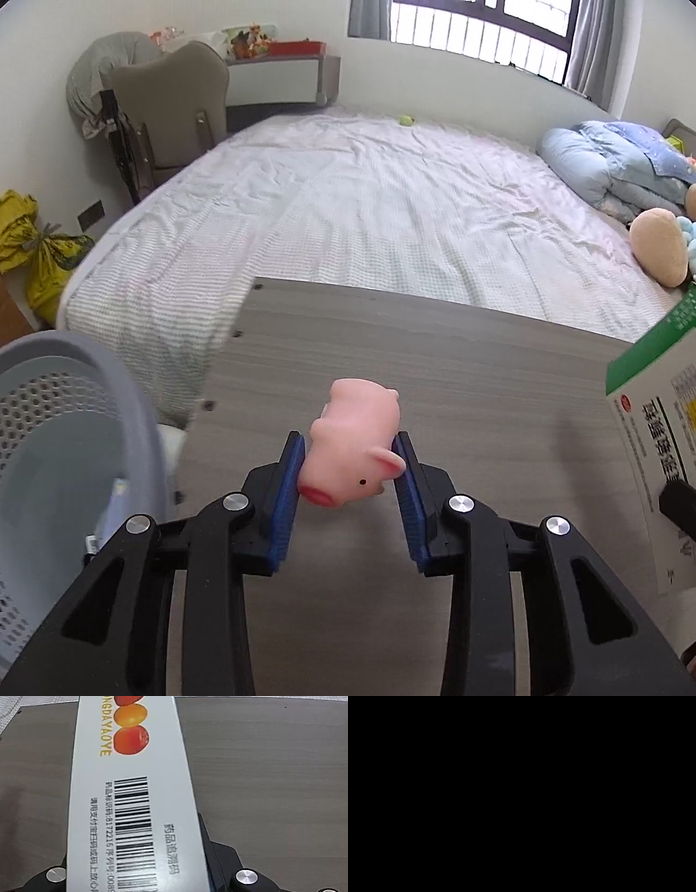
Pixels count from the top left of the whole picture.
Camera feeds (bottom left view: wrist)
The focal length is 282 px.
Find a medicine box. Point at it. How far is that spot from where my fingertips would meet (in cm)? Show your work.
Where the fingertips would meet: at (153, 836), depth ~ 12.9 cm
Medicine box: at (134, 794), depth ~ 8.6 cm
Ahead = object depth - fingertip depth = 8.6 - 12.9 = -4.3 cm
Right of the fingertips ~ -0.6 cm
Down from the fingertips ~ -2.5 cm
Total distance = sqrt(ahead**2 + right**2 + down**2) = sqrt((-4.3)**2 + (-0.6)**2 + (-2.5)**2) = 5.0 cm
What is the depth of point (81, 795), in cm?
8.9
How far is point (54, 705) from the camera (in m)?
0.336
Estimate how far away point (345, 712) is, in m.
0.209
